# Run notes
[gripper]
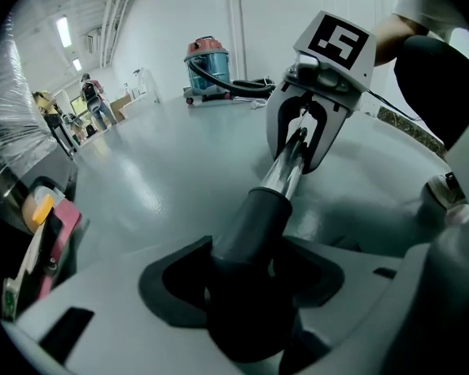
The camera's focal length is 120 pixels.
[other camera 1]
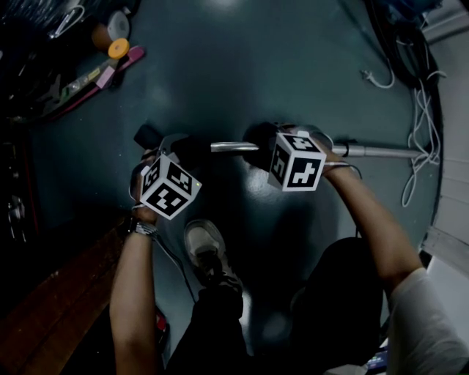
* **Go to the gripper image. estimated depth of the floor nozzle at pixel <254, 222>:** 3.8 in
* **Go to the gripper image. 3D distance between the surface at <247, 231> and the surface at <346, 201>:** 7.2 in
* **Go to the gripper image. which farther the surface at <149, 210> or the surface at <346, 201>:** The surface at <149, 210>
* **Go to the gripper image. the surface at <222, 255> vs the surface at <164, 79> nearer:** The surface at <222, 255>
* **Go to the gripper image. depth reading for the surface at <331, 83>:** 3.4 in
